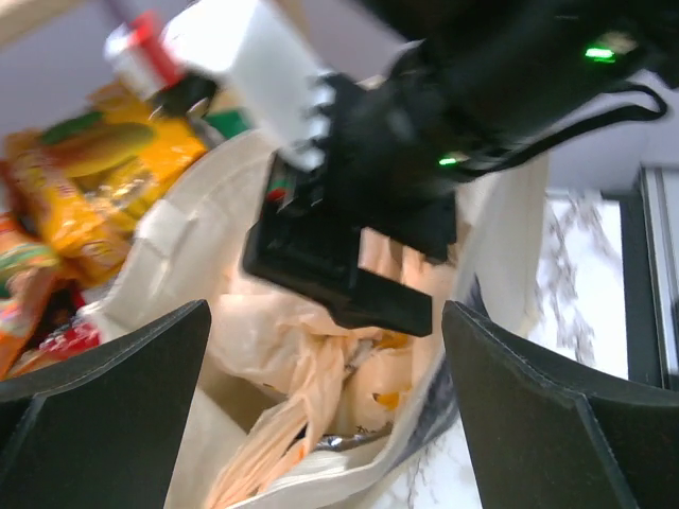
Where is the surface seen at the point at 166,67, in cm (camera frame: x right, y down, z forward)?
(-6.4, -7.0, 14.9)

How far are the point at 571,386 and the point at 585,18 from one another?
0.09m

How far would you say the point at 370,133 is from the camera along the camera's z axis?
0.540 ft

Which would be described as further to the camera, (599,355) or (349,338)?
(599,355)

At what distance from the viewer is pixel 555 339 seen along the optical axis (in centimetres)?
47.6

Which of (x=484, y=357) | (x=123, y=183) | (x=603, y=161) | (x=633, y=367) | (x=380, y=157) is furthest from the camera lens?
(x=603, y=161)

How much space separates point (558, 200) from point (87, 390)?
62.4 cm

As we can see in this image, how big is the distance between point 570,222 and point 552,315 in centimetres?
14.7

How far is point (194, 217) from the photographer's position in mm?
325

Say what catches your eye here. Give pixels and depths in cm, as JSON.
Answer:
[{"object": "peach plastic bag", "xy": [308, 361], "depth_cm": 33.9}]

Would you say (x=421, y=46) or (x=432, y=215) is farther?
(x=432, y=215)

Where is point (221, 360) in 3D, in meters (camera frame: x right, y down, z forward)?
(-0.097, 0.080, 0.331)

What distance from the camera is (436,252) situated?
19.6 centimetres

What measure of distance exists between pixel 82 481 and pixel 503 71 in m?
0.15

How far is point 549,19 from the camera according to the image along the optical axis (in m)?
0.11

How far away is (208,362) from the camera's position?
343 mm

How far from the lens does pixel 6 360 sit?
0.30m

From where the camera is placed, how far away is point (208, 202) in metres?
0.33
